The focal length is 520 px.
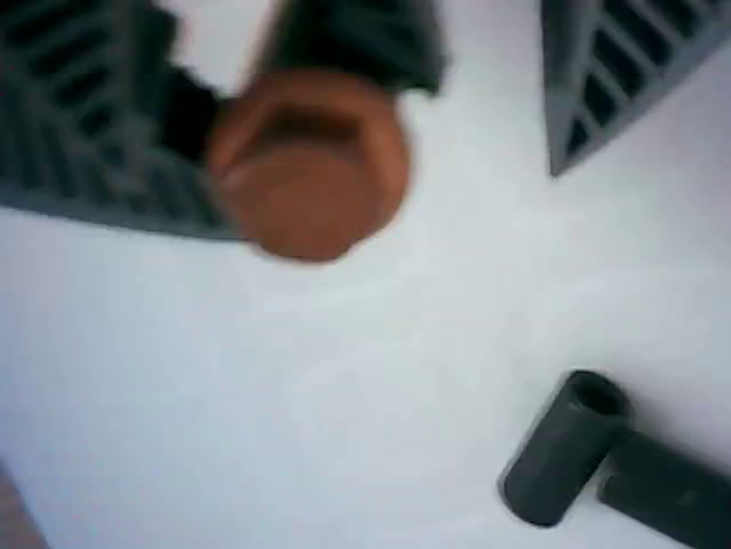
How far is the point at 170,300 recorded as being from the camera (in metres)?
0.212

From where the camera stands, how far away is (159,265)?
0.212m

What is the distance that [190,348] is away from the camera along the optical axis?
213 millimetres

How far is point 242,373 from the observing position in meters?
0.212

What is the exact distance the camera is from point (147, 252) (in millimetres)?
212

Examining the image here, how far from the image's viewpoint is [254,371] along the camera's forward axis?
0.212 metres

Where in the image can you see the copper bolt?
[307, 166]

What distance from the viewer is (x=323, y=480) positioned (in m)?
0.210

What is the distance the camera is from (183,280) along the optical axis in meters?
0.212
